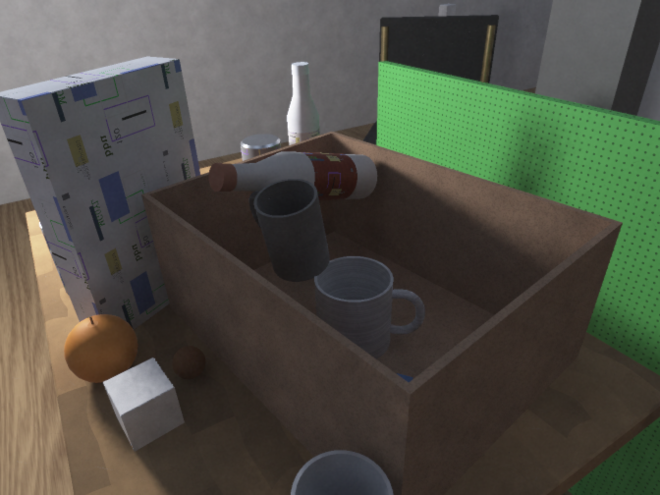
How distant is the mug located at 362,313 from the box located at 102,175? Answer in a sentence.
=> The distance from the box located at 102,175 to the mug located at 362,313 is 31.7 cm.
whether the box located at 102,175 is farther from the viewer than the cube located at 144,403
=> Yes.
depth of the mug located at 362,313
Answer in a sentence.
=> From the viewpoint of this photo, the mug located at 362,313 is 50.2 cm away.
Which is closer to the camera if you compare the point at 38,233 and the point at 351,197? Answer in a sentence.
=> Between the point at 351,197 and the point at 38,233, the nearer to the camera turns out to be the point at 351,197.
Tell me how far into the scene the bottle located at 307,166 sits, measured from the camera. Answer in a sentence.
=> The bottle located at 307,166 is at a depth of 55.6 cm.
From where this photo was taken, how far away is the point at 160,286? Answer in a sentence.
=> The camera sees the point at 160,286 at a depth of 62.2 cm.
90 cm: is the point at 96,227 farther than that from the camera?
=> No.
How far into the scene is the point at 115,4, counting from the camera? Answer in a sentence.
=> The z-distance from the camera to the point at 115,4 is 237.2 cm.
